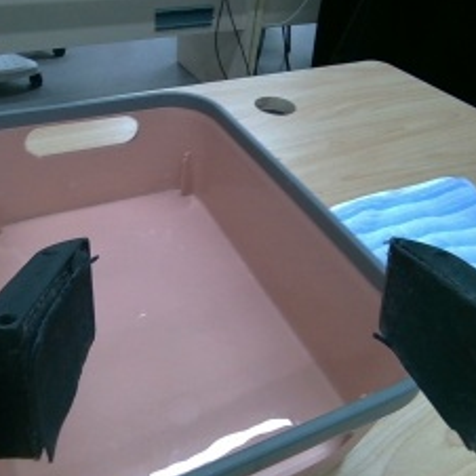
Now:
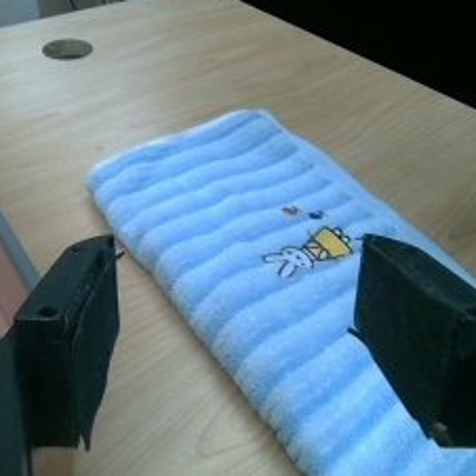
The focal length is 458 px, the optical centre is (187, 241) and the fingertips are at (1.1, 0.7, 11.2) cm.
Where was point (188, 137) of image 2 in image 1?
[403, 194]
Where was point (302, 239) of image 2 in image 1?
out of view
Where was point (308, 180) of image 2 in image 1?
out of view
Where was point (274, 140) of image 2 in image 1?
out of view
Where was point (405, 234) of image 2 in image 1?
out of view
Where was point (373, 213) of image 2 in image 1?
out of view
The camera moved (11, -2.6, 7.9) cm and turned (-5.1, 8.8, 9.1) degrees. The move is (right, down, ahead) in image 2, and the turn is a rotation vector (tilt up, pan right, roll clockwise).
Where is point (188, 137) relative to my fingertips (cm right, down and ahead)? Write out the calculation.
Match in image 1: (403, 194)
Lens distortion: small
Corrected for the turn = (403, 194) rotated by (5.1, -8.8, -9.1) degrees = (312, 129)
Disparity in x = 312 - 188 = 124 px
Pixels from centre = 312 - 187 = 125 px
Depth = (focal length * move right - pixels from centre * move ahead) / disparity = (458 * 11 - 125 * 7.9) / 124 = (5038 - 987.5) / 124 = 4050.5 / 124 = 32.7 cm
Right of the camera = (x - centre x) * depth / focal length = (188 - 187) * 32.7 / 458 = 0.1 cm
Down from the camera = (y - centre y) * depth / focal length = (137 - 241) * 32.7 / 458 = -7.4 cm
Offset = (right, down, depth) - fingertips = (0.1, -7.4, 32.7) - (1.1, 0.7, 11.2) = (-1.0, -8.1, 21.5) cm
Between the fingers? no
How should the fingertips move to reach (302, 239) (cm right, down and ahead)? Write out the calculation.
Match in image 1: out of view, so can't triangulate
Estimated depth: about 26.6 cm
Right of the camera = (x - centre x) * depth / focal length = (302 - 187) * 26.6 / 458 = 6.7 cm
Down from the camera = (y - centre y) * depth / focal length = (239 - 241) * 26.6 / 458 = -0.1 cm
Offset = (right, down, depth) - fingertips = (6.7, -0.1, 26.6) - (1.1, 0.7, 11.2) = (5.6, -0.8, 15.4) cm
Between the fingers? no
